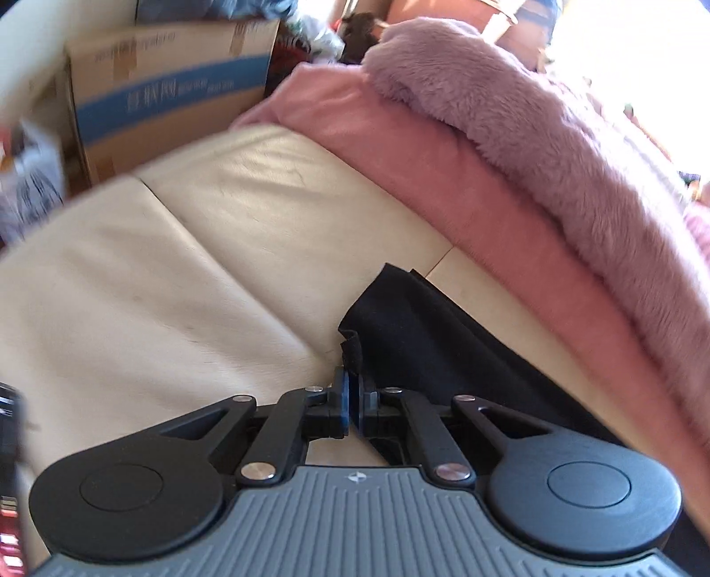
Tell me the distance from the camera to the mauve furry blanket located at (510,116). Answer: 24.8 centimeters or so.
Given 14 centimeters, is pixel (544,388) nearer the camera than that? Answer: no
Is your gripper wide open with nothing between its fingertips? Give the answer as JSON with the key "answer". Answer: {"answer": "no"}
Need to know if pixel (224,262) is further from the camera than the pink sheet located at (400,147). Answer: no
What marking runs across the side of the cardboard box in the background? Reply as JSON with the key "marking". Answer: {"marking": "a wide blue band with pale lettering"}
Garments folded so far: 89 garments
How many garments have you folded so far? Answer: I have folded 89 garments so far.
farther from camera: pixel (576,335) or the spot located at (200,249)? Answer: pixel (576,335)
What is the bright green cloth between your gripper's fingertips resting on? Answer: The cloth is black; it's on a cream surface.
